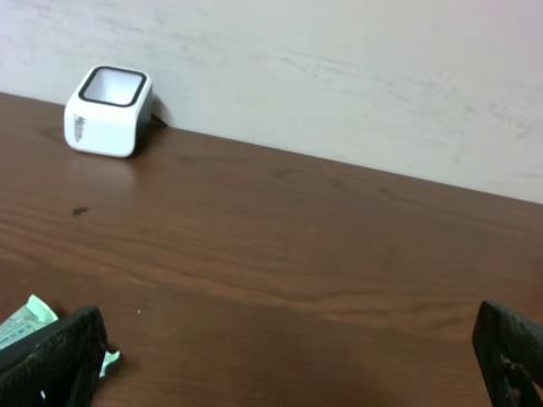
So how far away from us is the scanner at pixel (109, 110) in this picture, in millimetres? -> 468 mm, roughly.
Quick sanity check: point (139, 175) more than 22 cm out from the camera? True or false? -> True.
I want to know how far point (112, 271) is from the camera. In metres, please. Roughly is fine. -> Around 0.32 m.
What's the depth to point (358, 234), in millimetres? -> Roughly 443 mm.
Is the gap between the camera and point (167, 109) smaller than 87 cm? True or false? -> True.
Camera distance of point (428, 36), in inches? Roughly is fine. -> About 20 in.
